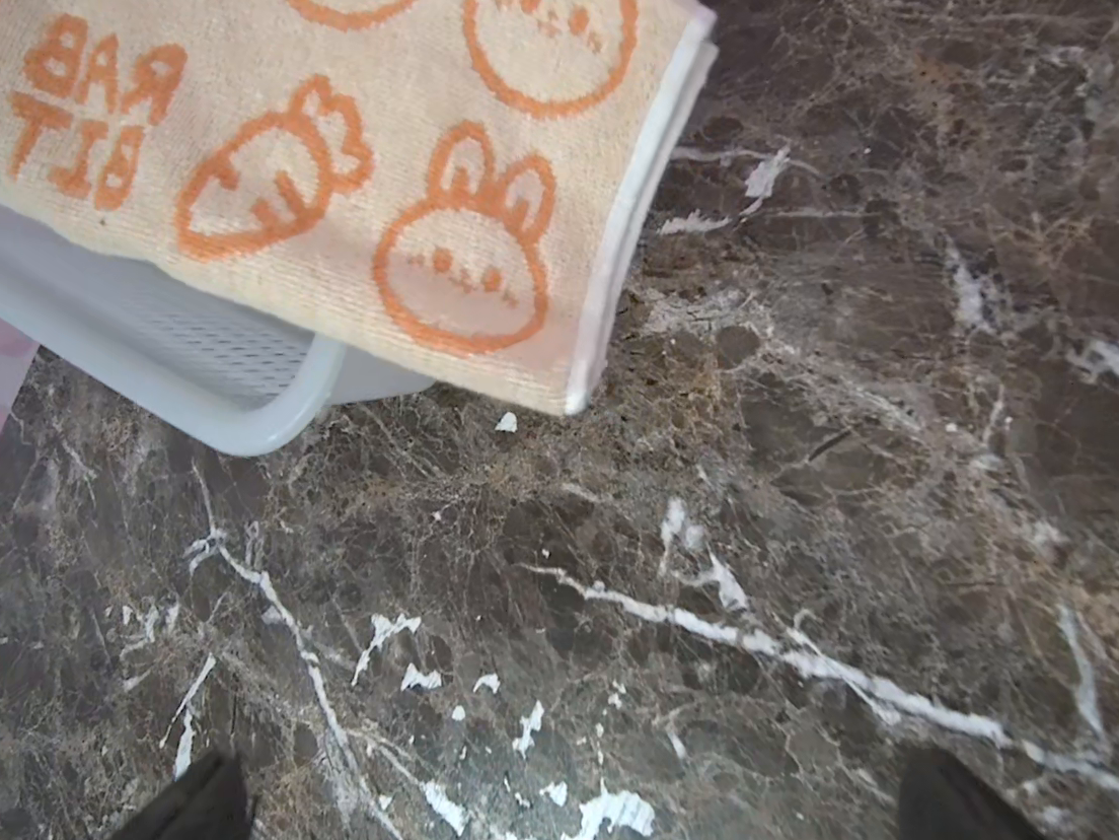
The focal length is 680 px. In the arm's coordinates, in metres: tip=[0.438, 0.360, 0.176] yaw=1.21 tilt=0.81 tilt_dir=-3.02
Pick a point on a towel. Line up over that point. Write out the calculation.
Towel: pixel (294, 67)
Where the gripper would land: (769, 657)
Offset right in the image ≈ -0.095 m
Offset up in the image ≈ 0.158 m
Image right, in the arm's axes = (cos(yaw), sin(yaw)) = (cos(1.21), sin(1.21)) = (0.353, 0.936)
Image up, in the arm's axes = (-sin(yaw), cos(yaw)) = (-0.936, 0.353)
Move = offset right · image right + offset up · image up = -0.095 · (0.353, 0.936) + 0.158 · (-0.936, 0.353) = (-0.181, -0.033) m
Target = tip + move = (0.438, 0.360) + (-0.181, -0.033) = (0.257, 0.327) m
Length of the move = √((-0.181)² + (-0.033)²) = 0.184 m
Lined up before moving (within 0.02 m)? 0.184 ≥ 0.02, so no
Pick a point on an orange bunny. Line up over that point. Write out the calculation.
Orange bunny: pixel (456, 266)
Where the gripper would land: (769, 657)
Offset right in the image ≈ -0.058 m
Offset up in the image ≈ 0.105 m
Image right, in the arm's axes = (cos(yaw), sin(yaw)) = (cos(1.21), sin(1.21)) = (0.353, 0.936)
Image up, in the arm's axes = (-sin(yaw), cos(yaw)) = (-0.936, 0.353)
Move = offset right · image right + offset up · image up = -0.058 · (0.353, 0.936) + 0.105 · (-0.936, 0.353) = (-0.119, -0.017) m
Target = tip + move = (0.438, 0.360) + (-0.119, -0.017) = (0.319, 0.343) m
Length of the move = √((-0.119)² + (-0.017)²) = 0.120 m
Lined up before moving (within 0.02 m)? 0.120 ≥ 0.02, so no
